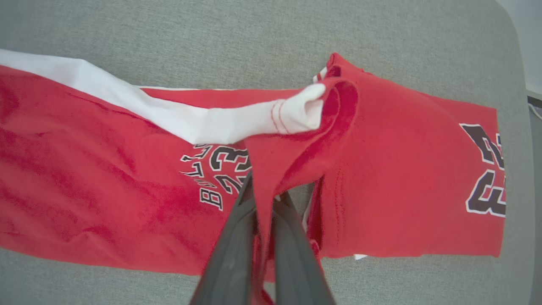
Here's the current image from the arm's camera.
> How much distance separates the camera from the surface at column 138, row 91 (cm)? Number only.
15.9
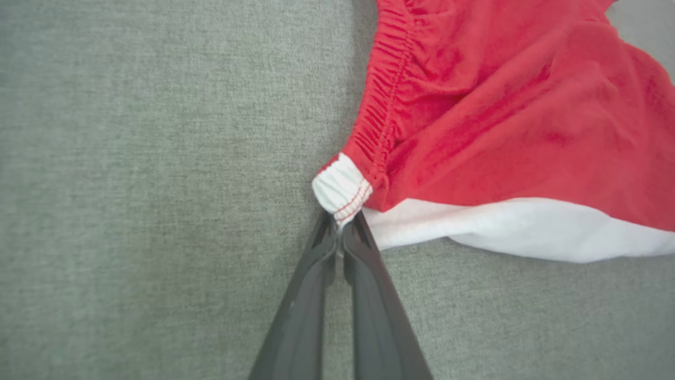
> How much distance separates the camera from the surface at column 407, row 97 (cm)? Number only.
10.6
